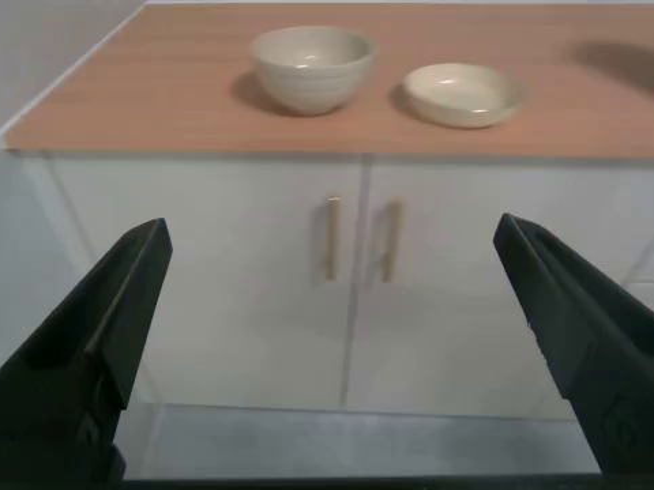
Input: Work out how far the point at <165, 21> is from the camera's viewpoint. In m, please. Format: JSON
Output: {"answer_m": 0.714}
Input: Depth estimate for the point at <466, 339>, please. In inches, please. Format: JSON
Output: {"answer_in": 27.3}
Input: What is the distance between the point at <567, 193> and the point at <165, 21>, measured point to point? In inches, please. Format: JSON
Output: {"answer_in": 25.6}
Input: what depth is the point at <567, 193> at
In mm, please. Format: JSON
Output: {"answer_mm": 513}
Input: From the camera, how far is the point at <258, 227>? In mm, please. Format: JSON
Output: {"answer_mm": 537}
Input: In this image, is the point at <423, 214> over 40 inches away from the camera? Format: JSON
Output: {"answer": false}
